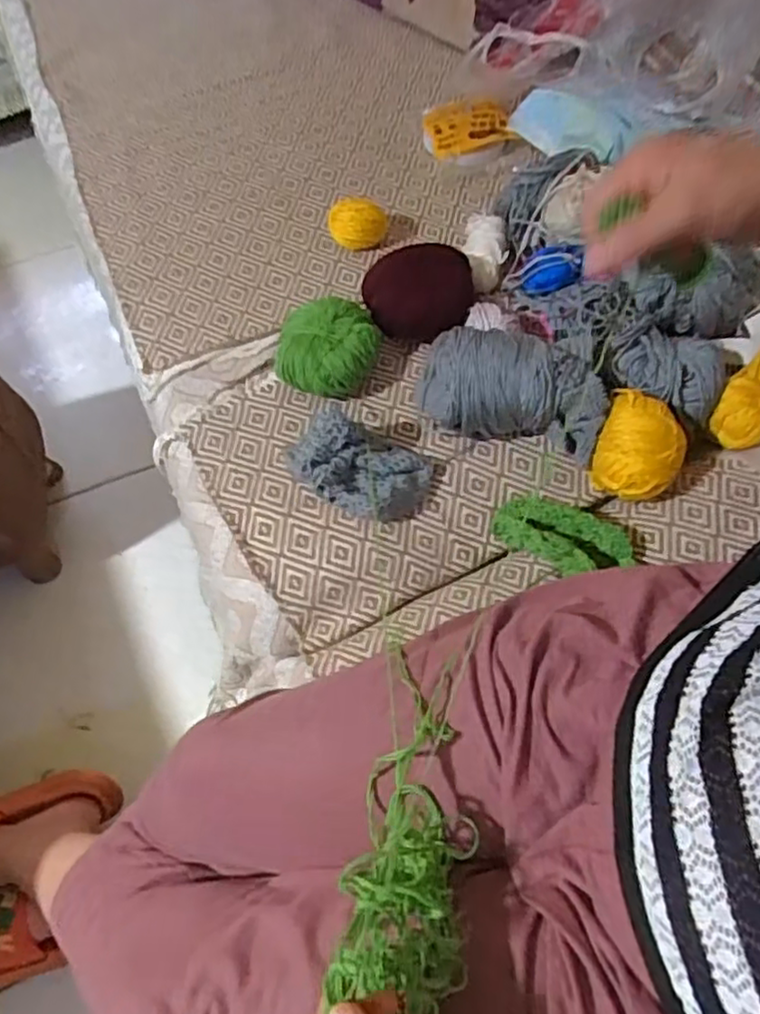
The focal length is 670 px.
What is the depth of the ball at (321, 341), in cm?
61.9
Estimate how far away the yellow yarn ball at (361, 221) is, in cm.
72.3
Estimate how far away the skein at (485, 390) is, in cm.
59.1
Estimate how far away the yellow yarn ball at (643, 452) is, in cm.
56.4
